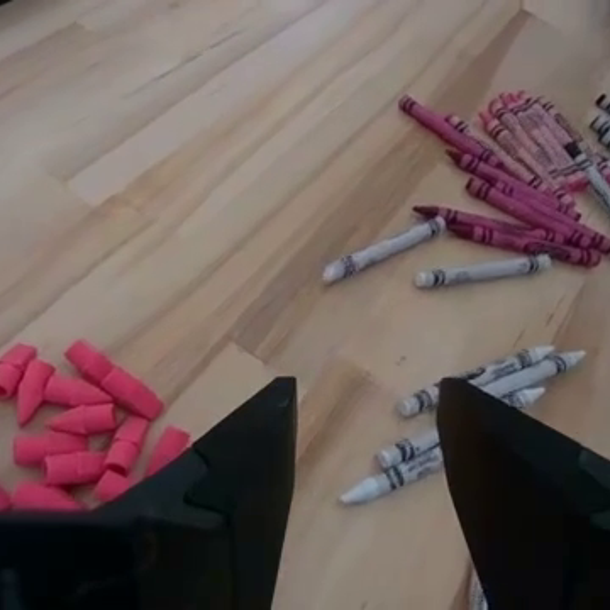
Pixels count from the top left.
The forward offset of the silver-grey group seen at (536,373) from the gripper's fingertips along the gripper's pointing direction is 14.2 centimetres.
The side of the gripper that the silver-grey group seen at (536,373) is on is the right.
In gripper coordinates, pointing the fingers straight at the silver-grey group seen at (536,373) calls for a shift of 9.3 centimetres right and 6.4 centimetres down.
